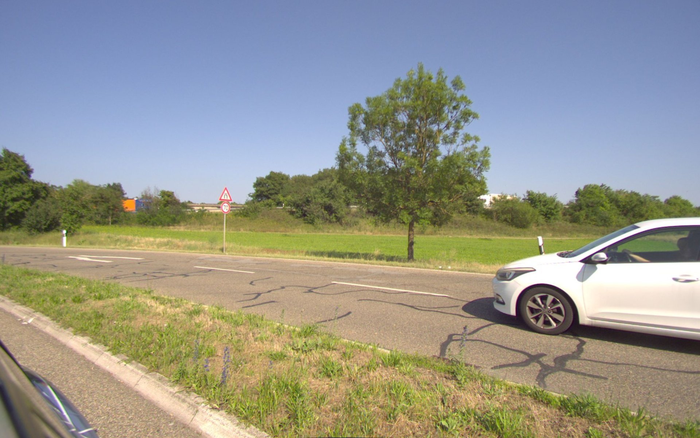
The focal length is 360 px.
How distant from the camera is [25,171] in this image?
122 feet

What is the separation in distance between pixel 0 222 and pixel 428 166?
43.1m

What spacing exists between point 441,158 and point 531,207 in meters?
51.6

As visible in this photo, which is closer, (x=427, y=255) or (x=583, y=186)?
(x=427, y=255)

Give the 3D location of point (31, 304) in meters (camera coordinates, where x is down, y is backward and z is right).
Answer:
(1.43, -6.16, -5.31)

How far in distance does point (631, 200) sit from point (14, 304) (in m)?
88.5

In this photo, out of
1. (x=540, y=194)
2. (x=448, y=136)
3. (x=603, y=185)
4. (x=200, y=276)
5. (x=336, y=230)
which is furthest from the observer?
(x=603, y=185)

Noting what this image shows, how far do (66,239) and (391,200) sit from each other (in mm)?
30485

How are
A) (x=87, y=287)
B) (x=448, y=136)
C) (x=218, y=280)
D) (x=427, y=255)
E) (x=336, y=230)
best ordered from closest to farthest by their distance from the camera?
1. (x=87, y=287)
2. (x=218, y=280)
3. (x=448, y=136)
4. (x=427, y=255)
5. (x=336, y=230)

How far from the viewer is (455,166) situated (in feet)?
38.1

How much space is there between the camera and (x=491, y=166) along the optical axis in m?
13.1

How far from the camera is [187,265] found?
1318 centimetres

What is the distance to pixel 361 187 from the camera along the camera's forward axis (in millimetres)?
14708

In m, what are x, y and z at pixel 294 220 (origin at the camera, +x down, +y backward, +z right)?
(0.41, -60.78, -8.39)

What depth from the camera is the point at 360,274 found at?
10216 millimetres

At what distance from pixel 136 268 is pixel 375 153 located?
947 centimetres

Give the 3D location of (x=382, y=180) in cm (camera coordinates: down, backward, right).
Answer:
(-139, -1393, 144)

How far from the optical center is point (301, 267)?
12.0 m

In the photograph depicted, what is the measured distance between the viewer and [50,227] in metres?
34.7

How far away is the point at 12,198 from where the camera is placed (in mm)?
34811

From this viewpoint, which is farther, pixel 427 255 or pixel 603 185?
pixel 603 185

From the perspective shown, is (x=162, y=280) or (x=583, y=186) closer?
(x=162, y=280)

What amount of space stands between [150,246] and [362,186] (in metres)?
17.5
